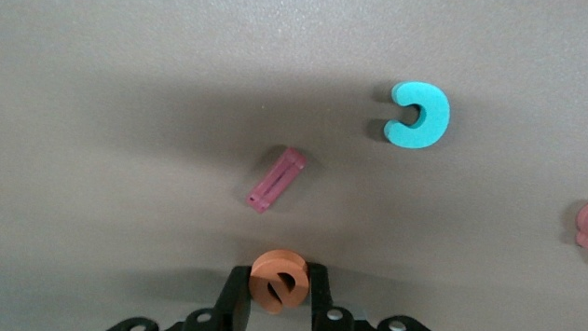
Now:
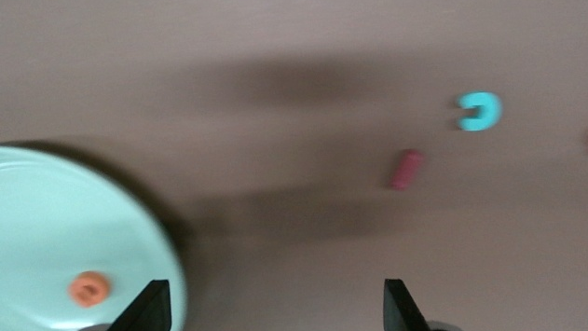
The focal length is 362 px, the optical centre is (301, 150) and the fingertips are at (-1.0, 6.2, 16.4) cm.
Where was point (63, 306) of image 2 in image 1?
out of view
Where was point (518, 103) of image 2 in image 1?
[477, 117]
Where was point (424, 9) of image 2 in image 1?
out of view
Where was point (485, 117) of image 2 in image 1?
[421, 126]
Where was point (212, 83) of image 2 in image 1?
out of view
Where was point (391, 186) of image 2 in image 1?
[245, 197]
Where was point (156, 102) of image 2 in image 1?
out of view
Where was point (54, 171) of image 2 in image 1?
out of view
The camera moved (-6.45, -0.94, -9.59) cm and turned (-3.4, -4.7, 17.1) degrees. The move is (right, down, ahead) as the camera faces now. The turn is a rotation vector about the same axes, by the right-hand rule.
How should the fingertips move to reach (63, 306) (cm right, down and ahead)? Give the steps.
In image 1: out of view, so can't triangulate
Estimated depth ≈ 26.1 cm
Right of the camera ≈ -17.3 cm
Down from the camera ≈ 11.4 cm
Offset = (right, down, depth) − fingertips = (-17.3, 11.4, 26.1) − (-1.0, 6.2, 16.4) = (-16.3, 5.2, 9.7) cm
Between the fingers? no
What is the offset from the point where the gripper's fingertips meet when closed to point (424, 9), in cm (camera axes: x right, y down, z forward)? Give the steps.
In image 1: out of view, so can't triangulate
Estimated depth ≈ 20.7 cm
Right of the camera = (x − centre x) × depth / focal length = (424 − 301) × 20.7 / 362 = 7.0 cm
Down from the camera = (y − centre y) × depth / focal length = (9 − 150) × 20.7 / 362 = -8.1 cm
Offset = (right, down, depth) − fingertips = (7.0, -8.1, 20.7) − (-1.0, 6.2, 16.4) = (8.0, -14.3, 4.3) cm
Between the fingers? no
